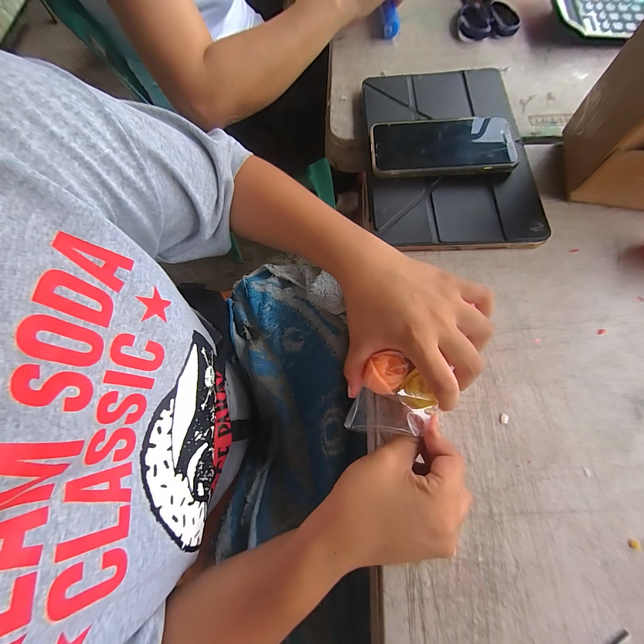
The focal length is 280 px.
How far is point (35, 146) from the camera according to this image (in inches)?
5.70

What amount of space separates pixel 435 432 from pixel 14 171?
0.945 feet

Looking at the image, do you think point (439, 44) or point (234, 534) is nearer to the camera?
point (234, 534)

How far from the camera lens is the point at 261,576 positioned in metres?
0.197

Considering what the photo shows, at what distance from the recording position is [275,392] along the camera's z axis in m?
0.362

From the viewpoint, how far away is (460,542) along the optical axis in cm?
22.0

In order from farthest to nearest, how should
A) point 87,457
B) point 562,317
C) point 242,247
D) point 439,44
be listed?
point 242,247
point 439,44
point 562,317
point 87,457

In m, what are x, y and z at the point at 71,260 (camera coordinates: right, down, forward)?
(-0.143, -0.035, 0.161)

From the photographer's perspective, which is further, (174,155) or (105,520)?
(174,155)

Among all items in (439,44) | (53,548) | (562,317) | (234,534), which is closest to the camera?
(53,548)

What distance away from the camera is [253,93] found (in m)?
0.389

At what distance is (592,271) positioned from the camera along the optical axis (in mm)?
293

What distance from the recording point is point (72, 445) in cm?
15.3

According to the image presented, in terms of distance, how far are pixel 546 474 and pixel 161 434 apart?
313mm

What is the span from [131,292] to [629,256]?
46.5 centimetres

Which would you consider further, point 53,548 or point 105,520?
point 105,520

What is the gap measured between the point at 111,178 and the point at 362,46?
0.458 metres

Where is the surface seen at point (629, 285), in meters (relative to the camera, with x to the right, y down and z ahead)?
(0.311, -0.037, 0.285)

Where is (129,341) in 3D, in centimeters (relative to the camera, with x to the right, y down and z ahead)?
(-13.4, 1.3, 19.6)

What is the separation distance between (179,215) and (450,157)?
29.2 cm

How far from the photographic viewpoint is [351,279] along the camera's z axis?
9.11 inches

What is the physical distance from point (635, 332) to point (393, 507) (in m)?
0.291

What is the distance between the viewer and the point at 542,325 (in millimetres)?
275
